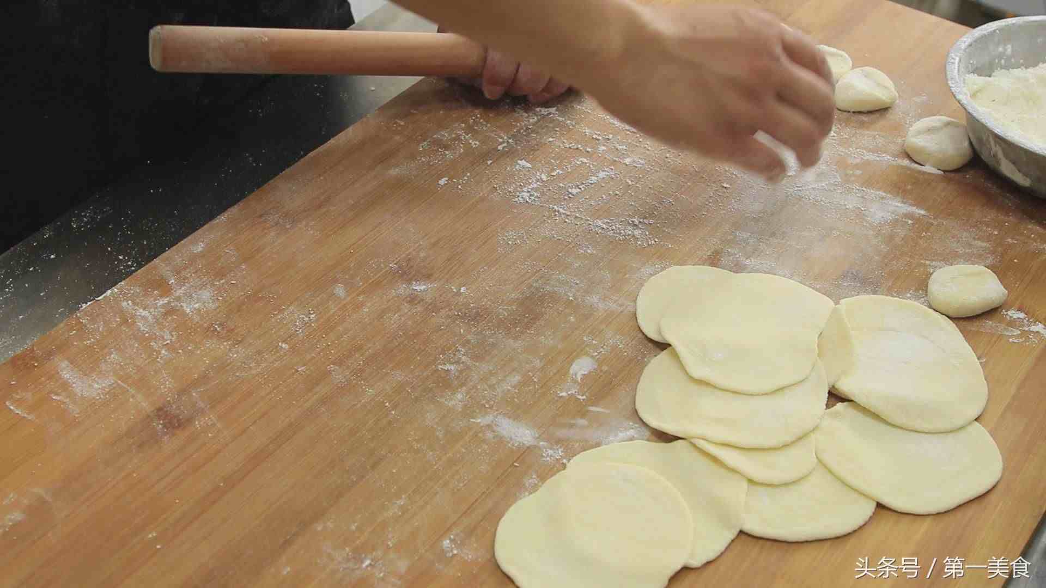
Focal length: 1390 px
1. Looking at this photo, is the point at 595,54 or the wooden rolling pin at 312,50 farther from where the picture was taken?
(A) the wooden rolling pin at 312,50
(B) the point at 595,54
A
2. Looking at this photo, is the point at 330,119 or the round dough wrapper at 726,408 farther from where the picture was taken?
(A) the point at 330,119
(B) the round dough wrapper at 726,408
A
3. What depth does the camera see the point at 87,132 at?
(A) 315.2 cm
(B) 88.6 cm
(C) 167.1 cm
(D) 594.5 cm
B
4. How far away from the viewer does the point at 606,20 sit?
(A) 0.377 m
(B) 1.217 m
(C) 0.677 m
C
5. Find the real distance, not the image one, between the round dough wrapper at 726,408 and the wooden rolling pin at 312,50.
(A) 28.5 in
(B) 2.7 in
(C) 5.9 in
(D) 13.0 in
D
